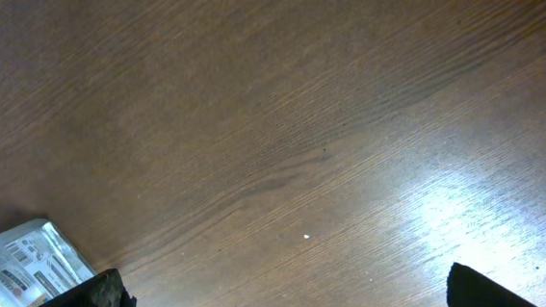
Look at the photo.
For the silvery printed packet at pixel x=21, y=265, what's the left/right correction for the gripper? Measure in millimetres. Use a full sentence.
Lining my fingers up with the silvery printed packet at pixel x=21, y=265 takes a sideways move of 212 mm left.
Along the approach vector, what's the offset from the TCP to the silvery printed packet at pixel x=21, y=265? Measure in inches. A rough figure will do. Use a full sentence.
In the gripper's forward direction, the gap from the tips to the silvery printed packet at pixel x=21, y=265 measures 5 in.
